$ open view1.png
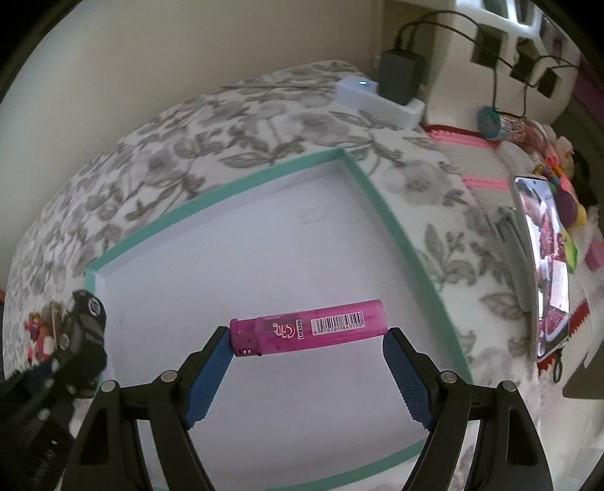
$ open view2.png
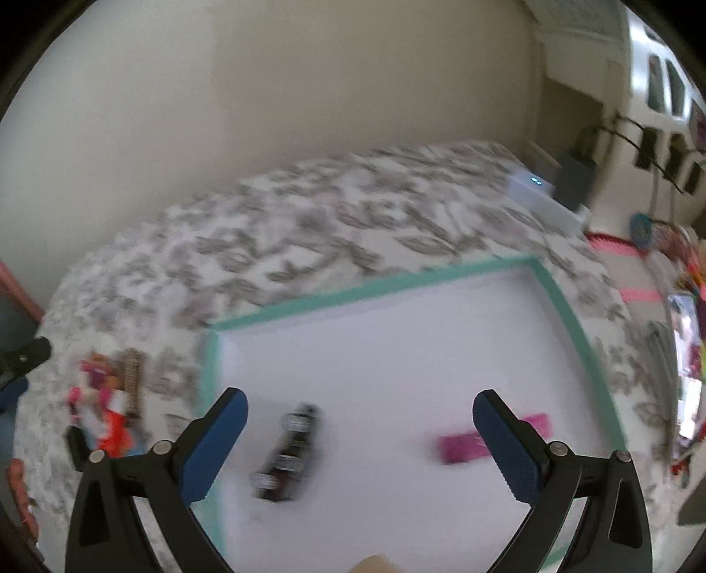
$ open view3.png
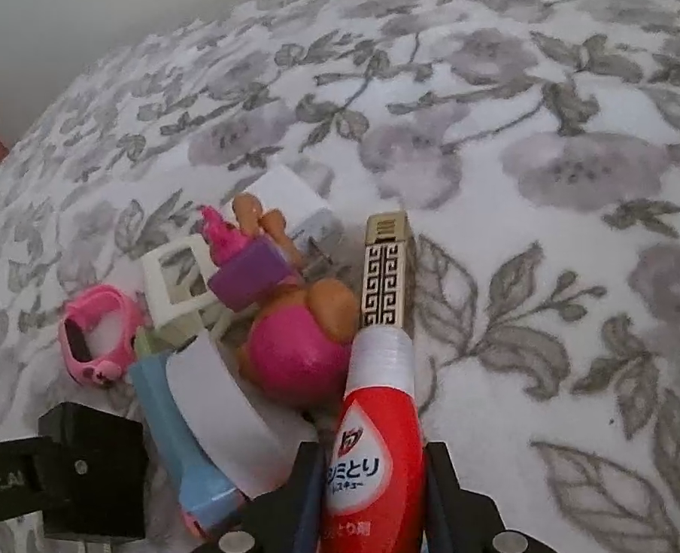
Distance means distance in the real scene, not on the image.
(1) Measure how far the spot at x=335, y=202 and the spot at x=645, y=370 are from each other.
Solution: Estimated: 0.155 m.
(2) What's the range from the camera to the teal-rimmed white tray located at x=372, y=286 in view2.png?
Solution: It's 0.209 m away.
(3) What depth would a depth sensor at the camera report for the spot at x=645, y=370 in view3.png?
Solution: I'd estimate 0.128 m.
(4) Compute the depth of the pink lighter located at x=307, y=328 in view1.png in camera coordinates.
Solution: Its depth is about 0.108 m.
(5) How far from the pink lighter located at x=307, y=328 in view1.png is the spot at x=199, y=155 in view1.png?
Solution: I get 0.250 m.
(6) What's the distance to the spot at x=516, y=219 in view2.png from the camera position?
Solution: Its depth is about 0.270 m.
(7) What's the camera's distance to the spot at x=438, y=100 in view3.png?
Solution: I'd say 0.243 m.
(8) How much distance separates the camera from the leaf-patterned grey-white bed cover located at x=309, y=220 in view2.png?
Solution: About 0.312 m.
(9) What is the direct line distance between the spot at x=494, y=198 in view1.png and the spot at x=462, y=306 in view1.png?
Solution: 0.155 m
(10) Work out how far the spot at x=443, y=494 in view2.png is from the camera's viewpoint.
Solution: I'd say 0.141 m.
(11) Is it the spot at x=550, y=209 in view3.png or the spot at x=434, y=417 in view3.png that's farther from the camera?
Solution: The spot at x=550, y=209 in view3.png, I'd say.
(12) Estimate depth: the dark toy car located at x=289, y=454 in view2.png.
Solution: 0.144 m.
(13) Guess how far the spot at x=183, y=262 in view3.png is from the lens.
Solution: 0.203 m or so.
